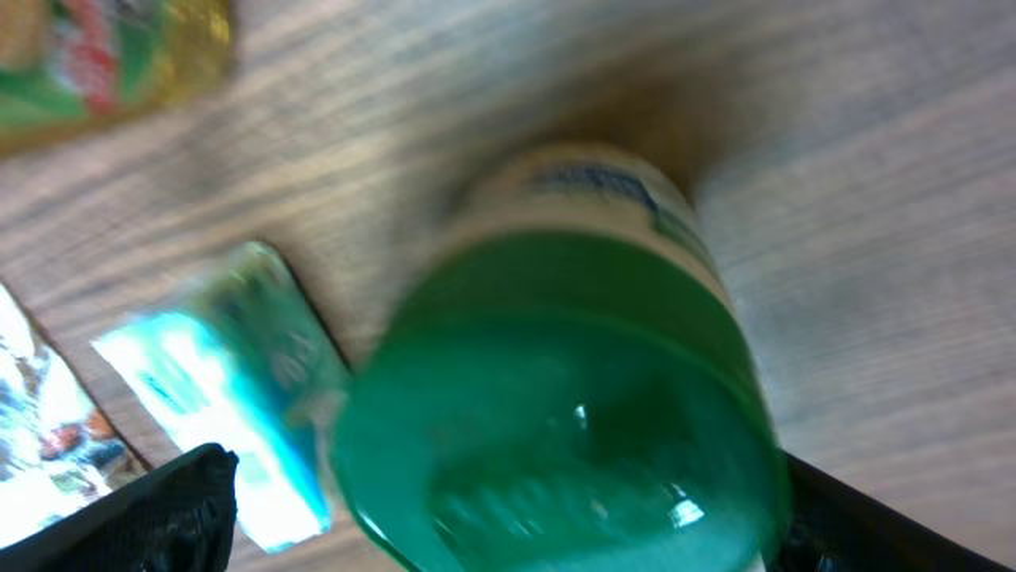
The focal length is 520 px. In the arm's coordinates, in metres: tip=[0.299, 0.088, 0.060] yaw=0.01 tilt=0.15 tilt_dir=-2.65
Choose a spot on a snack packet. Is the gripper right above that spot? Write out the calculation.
Snack packet: at (227, 363)
Spot straight below the gripper: (502, 472)
Error right in the picture ≈ -0.074 m
Error up in the picture ≈ -0.003 m
Picture right, in the arm's axes = (cos(yaw), sin(yaw)) = (cos(0.01), sin(0.01)) = (1.000, 0.010)
Picture up, in the arm's axes = (-sin(yaw), cos(yaw)) = (-0.010, 1.000)
Move = error right × picture right + error up × picture up = -0.074 × (1.000, 0.010) + (-0.003) × (-0.010, 1.000) = (-0.074, -0.004) m
New position = tip + move = (0.299, 0.088) + (-0.074, -0.004) = (0.225, 0.084) m
Distance to move = √((-0.074)² + (-0.004)²) = 0.074 m
Lined up (within 0.02 m)? 0.074 ≥ 0.02, so no
